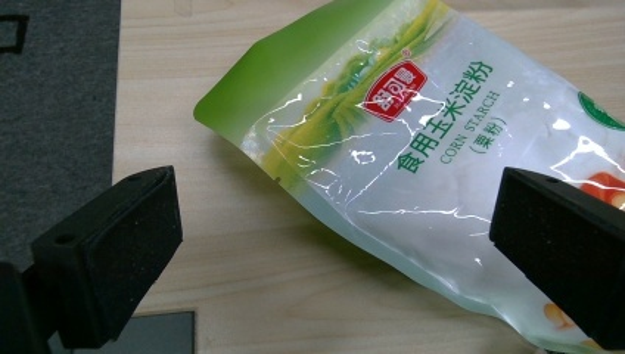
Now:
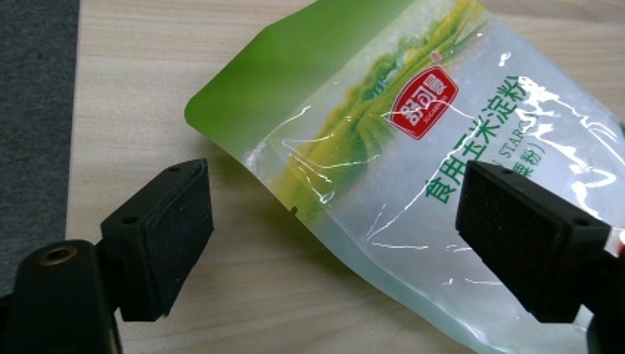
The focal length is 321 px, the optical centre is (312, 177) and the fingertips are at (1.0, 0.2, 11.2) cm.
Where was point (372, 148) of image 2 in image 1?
[347, 131]
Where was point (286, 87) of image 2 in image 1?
[273, 87]
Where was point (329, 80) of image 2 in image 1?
[306, 78]
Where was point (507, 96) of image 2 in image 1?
[472, 79]
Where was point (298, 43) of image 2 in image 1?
[282, 52]
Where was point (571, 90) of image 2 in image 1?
[529, 68]
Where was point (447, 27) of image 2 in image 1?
[417, 27]
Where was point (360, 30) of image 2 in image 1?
[336, 37]
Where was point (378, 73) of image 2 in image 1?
[351, 70]
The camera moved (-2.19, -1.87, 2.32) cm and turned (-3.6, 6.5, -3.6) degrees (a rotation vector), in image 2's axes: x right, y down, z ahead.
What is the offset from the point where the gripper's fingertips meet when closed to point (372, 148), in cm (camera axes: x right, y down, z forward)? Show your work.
Same point in image 1: (347, 131)
Lens distortion: small
With the camera's turn undone = (347, 131) rotated by (3.6, -6.5, 3.6) degrees = (314, 112)
Parallax in x = 314 - 372 = -58 px
Pixels from centre = 314 - 312 = 2 px
Depth = (focal length * move right - pixels from centre * move ahead) / parallax = (321 * (-2.19) - 2 * 2.32) / (-58) = (-702.99 - 4.64) / (-58) = -707.63 / (-58) = 12.2 cm
Right of the camera = (x - centre x) * depth / focal length = (372 - 312) * 12.2 / 321 = 2.3 cm
Down from the camera = (y - centre y) * depth / focal length = (148 - 177) * 12.2 / 321 = -1.1 cm
From the fingertips = (right, down, depth) - fingertips = (2.3, -1.1, 12.2) - (1.0, 0.2, 11.2) = (1.3, -1.3, 1.0) cm
Would the fingertips close on that exact spot? maybe
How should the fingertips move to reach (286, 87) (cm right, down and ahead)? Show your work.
Same point in image 1: (273, 87)
Lens distortion: small
With the camera's turn undone = (273, 87) rotated by (3.6, -6.5, 3.6) degrees = (241, 59)
Parallax in x = 241 - 286 = -45 px
Pixels from centre = 241 - 312 = -71 px
Depth = (focal length * move right - pixels from centre * move ahead) / parallax = (321 * (-2.19) - (-71) * 2.32) / (-45) = (-702.99 - (-164.72)) / (-45) = -538.27 / (-45) = 12.0 cm
Right of the camera = (x - centre x) * depth / focal length = (286 - 312) * 12.0 / 321 = -1.0 cm
Down from the camera = (y - centre y) * depth / focal length = (87 - 177) * 12.0 / 321 = -3.4 cm
From the fingertips = (right, down, depth) - fingertips = (-1.0, -3.4, 12.0) - (1.0, 0.2, 11.2) = (-2.0, -3.6, 0.8) cm
Would the fingertips close on that exact spot? no
